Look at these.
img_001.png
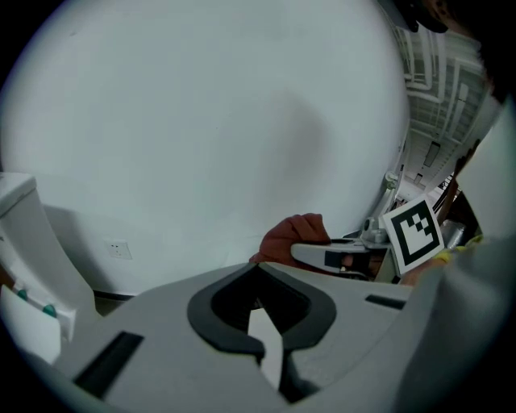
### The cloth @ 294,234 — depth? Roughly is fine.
17cm

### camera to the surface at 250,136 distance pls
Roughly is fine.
28cm

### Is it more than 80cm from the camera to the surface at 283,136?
nope

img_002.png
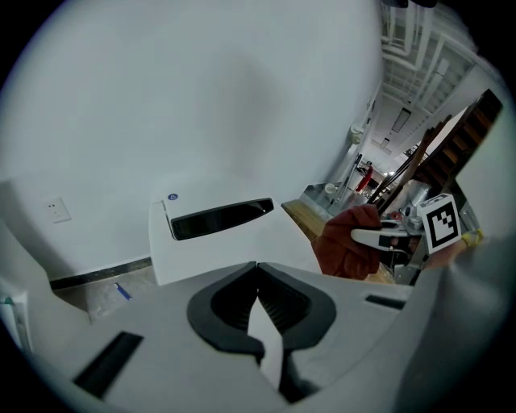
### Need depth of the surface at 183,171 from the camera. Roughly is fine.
35cm

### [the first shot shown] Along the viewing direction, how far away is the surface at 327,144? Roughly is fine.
41cm

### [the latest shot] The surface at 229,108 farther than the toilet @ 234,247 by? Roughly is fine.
7cm

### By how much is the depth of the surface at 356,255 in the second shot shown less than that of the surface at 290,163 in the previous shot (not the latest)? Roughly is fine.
20cm

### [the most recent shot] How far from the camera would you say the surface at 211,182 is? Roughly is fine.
33cm

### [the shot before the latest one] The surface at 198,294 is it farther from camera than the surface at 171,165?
nope

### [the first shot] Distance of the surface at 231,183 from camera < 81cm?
yep

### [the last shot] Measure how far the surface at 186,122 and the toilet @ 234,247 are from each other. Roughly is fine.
35cm

